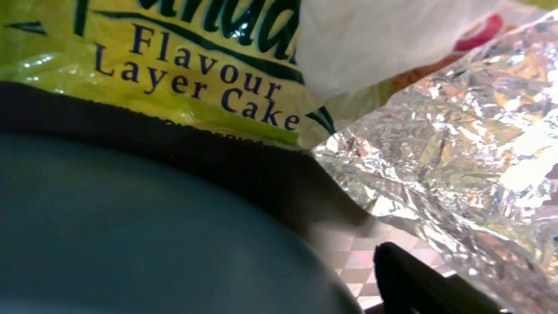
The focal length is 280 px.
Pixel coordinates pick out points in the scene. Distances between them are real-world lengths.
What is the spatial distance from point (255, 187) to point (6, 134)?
0.06m

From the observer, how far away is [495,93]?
66 millimetres

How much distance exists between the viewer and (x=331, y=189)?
8.4 cm

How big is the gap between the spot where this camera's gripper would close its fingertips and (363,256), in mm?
35

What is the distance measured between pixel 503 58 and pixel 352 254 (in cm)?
7.6

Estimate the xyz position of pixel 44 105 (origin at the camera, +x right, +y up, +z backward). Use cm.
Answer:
(-5.1, 1.1, -6.1)

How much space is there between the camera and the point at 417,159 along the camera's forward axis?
0.08m

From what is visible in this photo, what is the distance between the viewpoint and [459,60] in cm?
6.1

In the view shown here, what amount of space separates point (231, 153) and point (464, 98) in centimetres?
5.8

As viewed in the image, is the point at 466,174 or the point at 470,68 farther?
the point at 466,174

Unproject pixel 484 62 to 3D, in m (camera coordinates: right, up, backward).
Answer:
(0.045, 0.021, -0.062)

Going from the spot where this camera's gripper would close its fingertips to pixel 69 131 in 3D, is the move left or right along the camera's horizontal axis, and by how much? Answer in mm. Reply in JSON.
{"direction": "left", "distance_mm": 48}

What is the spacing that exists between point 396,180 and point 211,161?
0.05 meters

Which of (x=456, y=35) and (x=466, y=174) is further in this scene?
(x=466, y=174)

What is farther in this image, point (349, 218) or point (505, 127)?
point (349, 218)

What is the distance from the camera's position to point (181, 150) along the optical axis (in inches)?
2.80

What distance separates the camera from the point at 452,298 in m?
0.06

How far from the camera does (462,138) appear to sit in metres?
0.07

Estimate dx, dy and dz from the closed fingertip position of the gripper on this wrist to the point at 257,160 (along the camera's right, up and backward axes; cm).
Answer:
(-0.5, 3.3, 2.0)

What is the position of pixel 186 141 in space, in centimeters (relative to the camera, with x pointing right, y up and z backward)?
(-2.3, 0.4, -7.0)

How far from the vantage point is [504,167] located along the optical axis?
0.08 meters

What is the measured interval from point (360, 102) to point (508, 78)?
0.110ft

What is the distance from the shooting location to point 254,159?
7.5 cm

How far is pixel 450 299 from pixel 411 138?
1.50 inches
